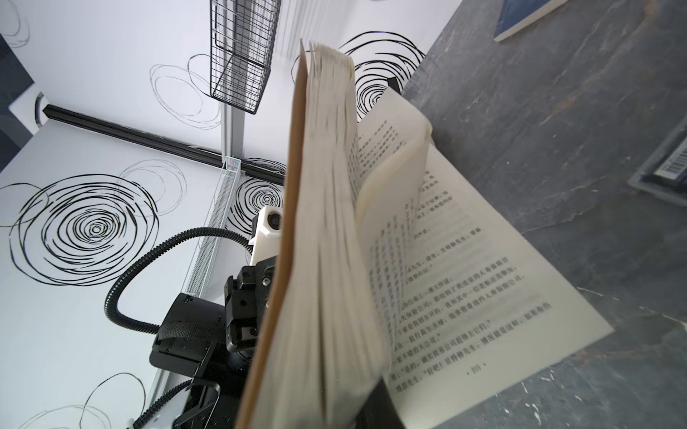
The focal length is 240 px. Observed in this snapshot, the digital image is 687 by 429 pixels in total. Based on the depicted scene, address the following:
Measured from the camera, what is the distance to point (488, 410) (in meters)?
0.23

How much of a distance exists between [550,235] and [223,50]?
663 millimetres

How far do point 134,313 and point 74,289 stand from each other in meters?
0.15

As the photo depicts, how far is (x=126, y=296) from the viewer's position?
642 millimetres

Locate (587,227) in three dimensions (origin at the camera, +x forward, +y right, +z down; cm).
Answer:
(19.6, 20.5, 1.1)

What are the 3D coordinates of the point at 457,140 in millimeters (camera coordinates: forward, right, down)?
(364, 184, -104)

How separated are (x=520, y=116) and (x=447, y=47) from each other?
0.25m

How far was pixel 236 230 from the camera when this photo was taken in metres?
0.83

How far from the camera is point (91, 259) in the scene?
64.7cm

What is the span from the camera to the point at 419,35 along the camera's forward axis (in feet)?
1.73

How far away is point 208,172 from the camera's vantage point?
872 millimetres

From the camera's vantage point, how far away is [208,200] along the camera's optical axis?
0.83 m

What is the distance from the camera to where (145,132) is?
82.2 cm

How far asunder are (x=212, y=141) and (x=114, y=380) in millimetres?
676

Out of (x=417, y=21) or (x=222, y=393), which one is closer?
(x=222, y=393)

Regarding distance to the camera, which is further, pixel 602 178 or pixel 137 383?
pixel 137 383

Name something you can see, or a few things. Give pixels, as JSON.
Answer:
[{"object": "fanning pages", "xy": [326, 222]}]

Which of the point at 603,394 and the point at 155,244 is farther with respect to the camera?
the point at 155,244
